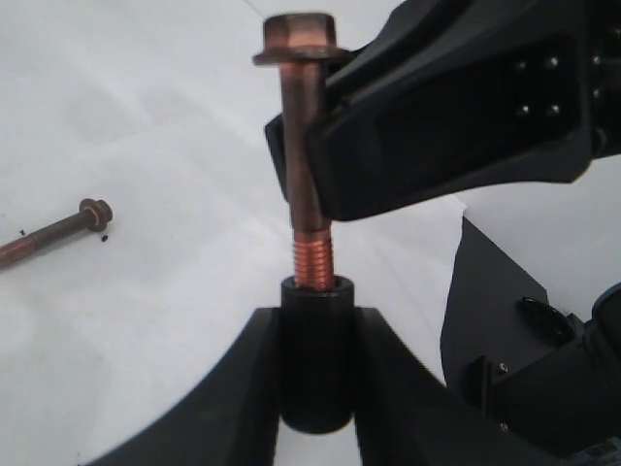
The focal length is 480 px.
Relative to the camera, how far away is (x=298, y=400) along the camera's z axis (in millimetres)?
104

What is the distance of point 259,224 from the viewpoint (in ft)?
1.194

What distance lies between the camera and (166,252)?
0.291 metres

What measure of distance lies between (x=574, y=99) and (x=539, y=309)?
53.4cm

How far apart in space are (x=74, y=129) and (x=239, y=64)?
262mm

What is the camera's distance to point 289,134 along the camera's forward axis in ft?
0.334

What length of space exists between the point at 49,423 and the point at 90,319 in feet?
0.170

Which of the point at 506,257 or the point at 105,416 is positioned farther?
the point at 506,257

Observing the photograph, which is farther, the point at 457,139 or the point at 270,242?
the point at 270,242

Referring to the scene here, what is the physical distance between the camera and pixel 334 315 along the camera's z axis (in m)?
0.103

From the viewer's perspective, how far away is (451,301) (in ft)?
1.538

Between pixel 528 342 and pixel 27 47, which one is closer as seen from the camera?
pixel 27 47

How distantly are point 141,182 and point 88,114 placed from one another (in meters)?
0.064

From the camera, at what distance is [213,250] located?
316 mm

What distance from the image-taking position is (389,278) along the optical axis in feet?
1.399

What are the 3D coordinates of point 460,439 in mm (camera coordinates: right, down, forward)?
(20, 31, 65)

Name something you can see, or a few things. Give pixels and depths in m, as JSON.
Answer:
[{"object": "held sleeve", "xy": [316, 388], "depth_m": 0.103}, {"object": "held bolt", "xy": [300, 145], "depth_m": 0.101}]

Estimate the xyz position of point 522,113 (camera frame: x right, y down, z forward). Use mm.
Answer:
(47, -22, 107)
